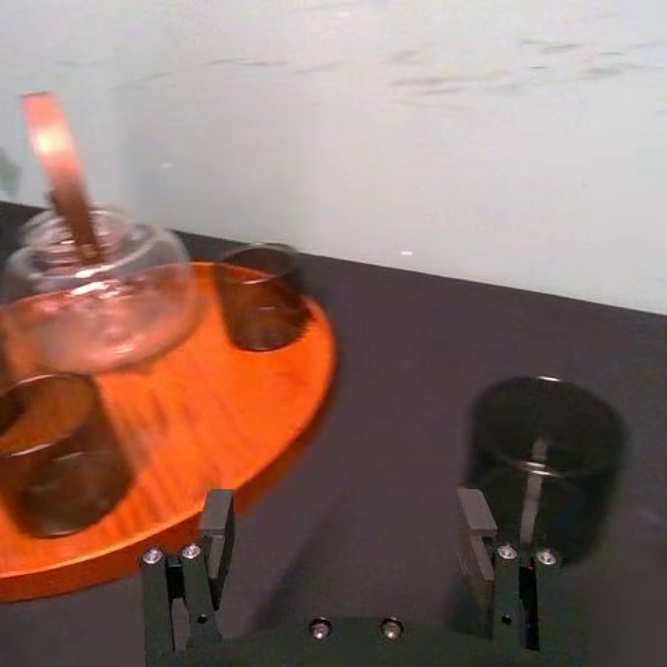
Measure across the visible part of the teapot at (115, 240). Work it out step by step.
Real span ≈ 11.2 cm
Endpoints: (26, 229), (184, 249)
Apparent span = √((184 - 26)² + (249 - 229)²) = 159 px
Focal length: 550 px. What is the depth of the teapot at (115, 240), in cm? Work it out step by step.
Distance = focal length × real span / apparent span = 550 × 11.2 / 159 = 38.7 cm
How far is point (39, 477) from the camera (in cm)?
25.6
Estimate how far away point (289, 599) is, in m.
0.240
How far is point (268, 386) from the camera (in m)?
0.365
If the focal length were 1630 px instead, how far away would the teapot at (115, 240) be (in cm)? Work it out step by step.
Distance = focal length × real span / apparent span = 1630 × 11.2 / 159 = 114.8 cm
